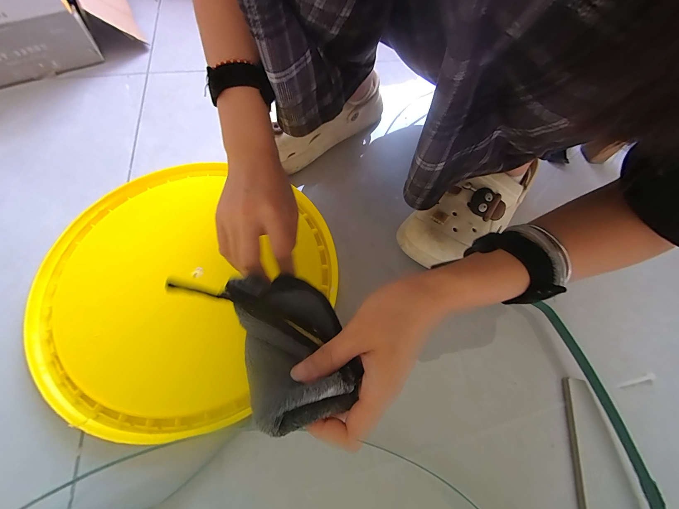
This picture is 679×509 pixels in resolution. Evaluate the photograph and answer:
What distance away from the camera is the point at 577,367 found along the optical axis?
1.089 ft

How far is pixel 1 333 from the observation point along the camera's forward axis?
1.094 feet

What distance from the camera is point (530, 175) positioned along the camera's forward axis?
0.389 meters

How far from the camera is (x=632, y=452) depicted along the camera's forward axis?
29.1cm

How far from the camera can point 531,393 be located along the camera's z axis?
0.325 meters

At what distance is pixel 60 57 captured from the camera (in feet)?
1.632

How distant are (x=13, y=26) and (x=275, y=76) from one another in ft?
1.697

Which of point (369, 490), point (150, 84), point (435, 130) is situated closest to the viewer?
point (435, 130)

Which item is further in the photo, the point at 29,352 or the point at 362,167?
the point at 362,167

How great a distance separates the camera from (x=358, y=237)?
404 mm

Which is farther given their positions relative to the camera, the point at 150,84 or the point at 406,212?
the point at 150,84

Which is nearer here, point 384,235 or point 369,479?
point 369,479

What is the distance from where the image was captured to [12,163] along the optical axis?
418mm

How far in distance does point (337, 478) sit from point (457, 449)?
0.124 m

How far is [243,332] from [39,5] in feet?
1.912

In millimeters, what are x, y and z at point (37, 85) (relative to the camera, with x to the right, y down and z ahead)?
(-509, -285, 492)

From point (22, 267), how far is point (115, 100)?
11.91 inches

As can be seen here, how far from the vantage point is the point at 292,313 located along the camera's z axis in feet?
0.711

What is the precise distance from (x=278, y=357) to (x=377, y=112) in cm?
43.5

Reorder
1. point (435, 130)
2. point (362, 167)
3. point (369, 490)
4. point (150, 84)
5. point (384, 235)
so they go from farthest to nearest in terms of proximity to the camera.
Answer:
1. point (150, 84)
2. point (362, 167)
3. point (384, 235)
4. point (369, 490)
5. point (435, 130)

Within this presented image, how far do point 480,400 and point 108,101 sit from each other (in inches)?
27.70

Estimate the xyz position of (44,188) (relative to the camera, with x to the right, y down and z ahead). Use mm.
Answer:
(-410, -92, 406)

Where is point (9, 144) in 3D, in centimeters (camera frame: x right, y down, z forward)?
(-48.9, -16.3, 43.2)
